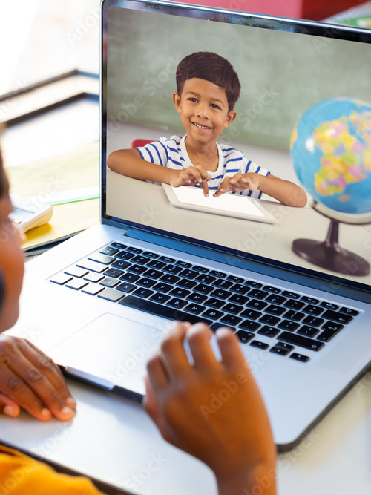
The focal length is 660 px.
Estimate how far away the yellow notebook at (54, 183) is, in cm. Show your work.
Opposite edges: (11, 192), (99, 166)
True size ~ 16.9 cm
Apparent size = sqrt((99 - 11)**2 + (192 - 166)**2) = 92 px
Distance from the camera = focal length * true size / apparent size = 660 * 16.9 / 92 = 121.2 cm
